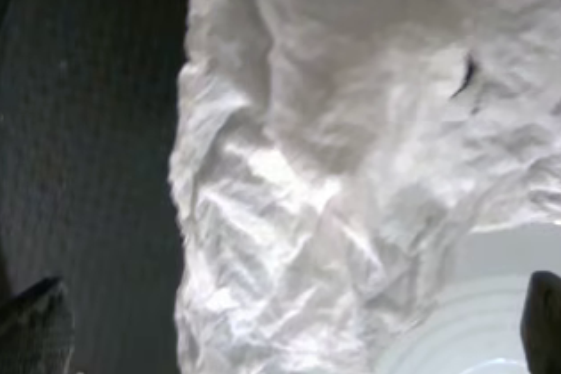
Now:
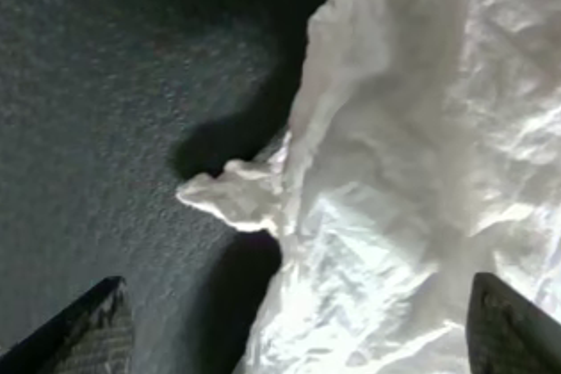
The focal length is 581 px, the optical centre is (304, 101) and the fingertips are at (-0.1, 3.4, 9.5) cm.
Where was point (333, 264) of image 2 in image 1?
[225, 240]
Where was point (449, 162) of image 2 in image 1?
[286, 156]
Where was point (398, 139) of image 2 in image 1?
[257, 147]
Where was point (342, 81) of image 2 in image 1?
[211, 112]
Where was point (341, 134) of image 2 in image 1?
[219, 148]
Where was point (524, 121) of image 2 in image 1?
[322, 118]
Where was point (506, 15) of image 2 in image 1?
[301, 50]
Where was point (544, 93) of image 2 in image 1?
[330, 97]
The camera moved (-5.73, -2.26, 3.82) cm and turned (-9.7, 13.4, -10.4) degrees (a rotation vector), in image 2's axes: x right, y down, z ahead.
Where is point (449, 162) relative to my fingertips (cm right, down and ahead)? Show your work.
Same point in image 1: (286, 156)
Lens distortion: small
Without the rotation = (286, 156) rotated by (9.7, -13.4, 10.4) degrees = (146, 41)
Shift in x = 146 − 449 = -303 px
Pixels from centre = 146 − 304 = -158 px
Depth = (focal length × move right − pixels from centre × move ahead) ÷ shift = (581 × (-5.73) − (-158) × 3.82) ÷ (-303) = (-3329.13 − (-603.56)) ÷ (-303) = -2725.57 ÷ (-303) = 9.0 cm
Right of the camera = (x − centre x) × depth ÷ focal length = (449 − 304) × 9.0 ÷ 581 = 2.2 cm
Down from the camera = (y − centre y) × depth ÷ focal length = (162 − 101) × 9.0 ÷ 581 = 0.9 cm
From the fingertips = (right, down, depth) − fingertips = (2.2, 0.9, 9.0) − (-0.1, 3.4, 9.5) = (2.3, -2.5, -0.5) cm
Between the fingers? no
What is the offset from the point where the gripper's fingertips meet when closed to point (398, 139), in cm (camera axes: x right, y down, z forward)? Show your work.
Same point in image 1: (257, 147)
Lens distortion: small
Without the rotation = (257, 147) rotated by (9.7, -13.4, 10.4) degrees = (116, 26)
Shift in x = 116 − 398 = -282 px
Pixels from centre = 116 − 304 = -188 px
Depth = (focal length × move right − pixels from centre × move ahead) ÷ shift = (581 × (-5.73) − (-188) × 3.82) ÷ (-282) = (-3329.13 − (-718.16)) ÷ (-282) = -2610.97 ÷ (-282) = 9.3 cm
Right of the camera = (x − centre x) × depth ÷ focal length = (398 − 304) × 9.3 ÷ 581 = 1.5 cm
Down from the camera = (y − centre y) × depth ÷ focal length = (139 − 101) × 9.3 ÷ 581 = 0.6 cm
From the fingertips = (right, down, depth) − fingertips = (1.5, 0.6, 9.3) − (-0.1, 3.4, 9.5) = (1.6, -2.8, -0.2) cm
Between the fingers? no
